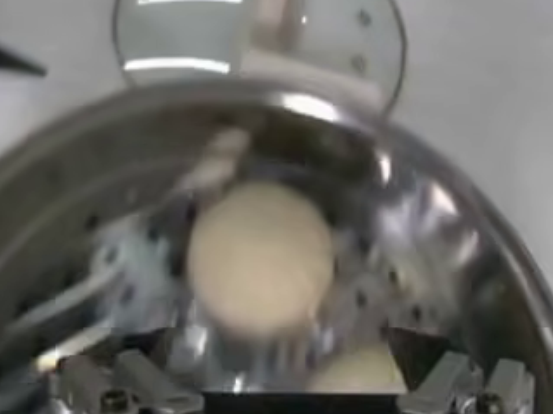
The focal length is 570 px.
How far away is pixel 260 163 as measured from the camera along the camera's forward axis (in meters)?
0.34

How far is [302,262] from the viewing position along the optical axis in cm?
28.1

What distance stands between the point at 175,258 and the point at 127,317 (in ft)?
0.13

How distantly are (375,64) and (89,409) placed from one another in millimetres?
473

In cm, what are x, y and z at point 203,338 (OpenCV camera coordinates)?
(-3.9, 6.9, 29.8)

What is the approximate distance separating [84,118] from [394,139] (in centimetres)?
14.5

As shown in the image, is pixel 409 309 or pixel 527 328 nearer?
pixel 527 328

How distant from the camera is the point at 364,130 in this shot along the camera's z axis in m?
0.28

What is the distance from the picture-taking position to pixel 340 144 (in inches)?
11.88

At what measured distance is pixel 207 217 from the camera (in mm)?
296

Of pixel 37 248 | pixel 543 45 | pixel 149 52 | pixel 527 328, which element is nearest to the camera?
pixel 527 328

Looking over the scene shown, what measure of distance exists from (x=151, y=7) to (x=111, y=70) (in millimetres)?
77

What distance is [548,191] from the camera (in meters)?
0.55

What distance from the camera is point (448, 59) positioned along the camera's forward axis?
0.58m

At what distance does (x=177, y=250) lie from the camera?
311mm

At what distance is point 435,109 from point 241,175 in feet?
0.97

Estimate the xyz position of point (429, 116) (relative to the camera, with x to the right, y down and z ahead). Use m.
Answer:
(0.147, -0.087, 0.554)

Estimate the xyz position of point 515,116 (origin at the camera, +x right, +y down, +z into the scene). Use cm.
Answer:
(23.9, -9.0, 57.5)

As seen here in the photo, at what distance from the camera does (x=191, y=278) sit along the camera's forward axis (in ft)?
0.95

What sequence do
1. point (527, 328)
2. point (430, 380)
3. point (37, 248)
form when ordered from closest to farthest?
point (430, 380)
point (527, 328)
point (37, 248)

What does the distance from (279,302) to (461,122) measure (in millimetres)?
358

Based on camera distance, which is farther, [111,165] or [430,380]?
[111,165]

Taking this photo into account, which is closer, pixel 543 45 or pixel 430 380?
pixel 430 380
